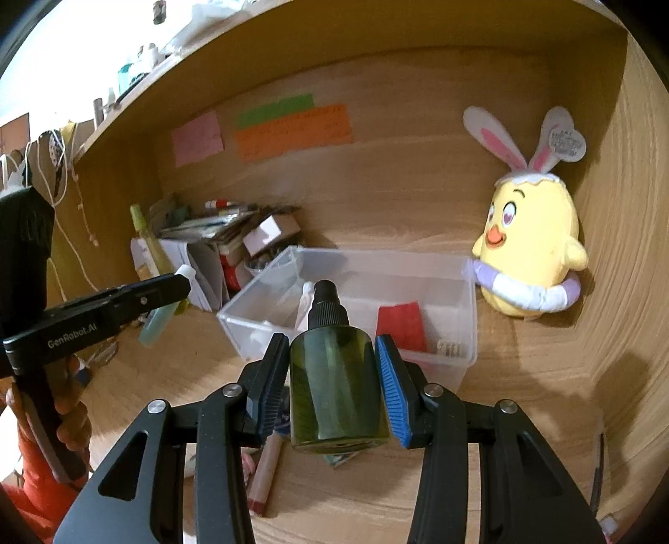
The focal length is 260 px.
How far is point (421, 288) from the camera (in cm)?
32.8
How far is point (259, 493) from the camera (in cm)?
14.9
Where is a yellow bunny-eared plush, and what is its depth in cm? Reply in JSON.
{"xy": [528, 239], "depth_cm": 20.6}
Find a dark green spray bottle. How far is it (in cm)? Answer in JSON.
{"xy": [338, 412], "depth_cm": 8.5}
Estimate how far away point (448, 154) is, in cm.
30.9
